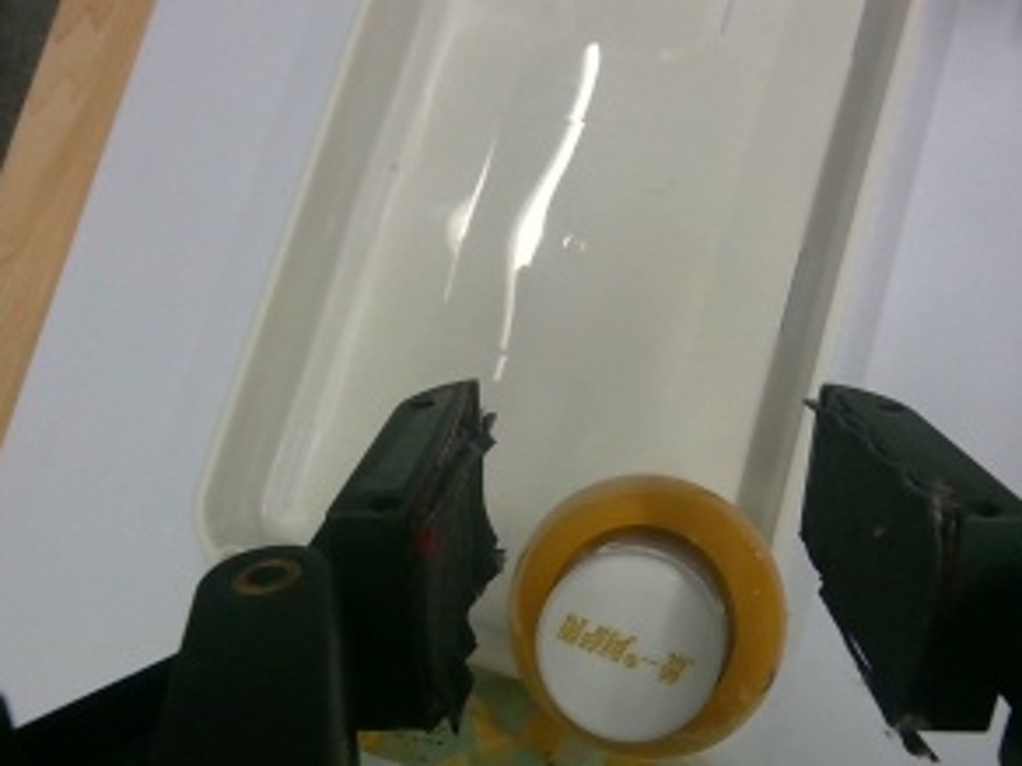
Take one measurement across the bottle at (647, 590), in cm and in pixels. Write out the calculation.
Actual span ≈ 4.9 cm
Edges: (647, 477), (647, 757)
Span in the image = 757 - 477 = 280 px
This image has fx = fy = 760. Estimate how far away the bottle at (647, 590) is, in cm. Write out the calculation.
Distance = focal length · actual span / span in the image = 760 · 4.9 / 280 = 13.3 cm
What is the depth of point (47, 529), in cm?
32.6
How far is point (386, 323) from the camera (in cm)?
31.1
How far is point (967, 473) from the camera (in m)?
0.079
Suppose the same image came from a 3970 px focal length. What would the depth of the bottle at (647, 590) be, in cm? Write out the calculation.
Distance = focal length · actual span / span in the image = 3970 · 4.9 / 280 = 69.5 cm
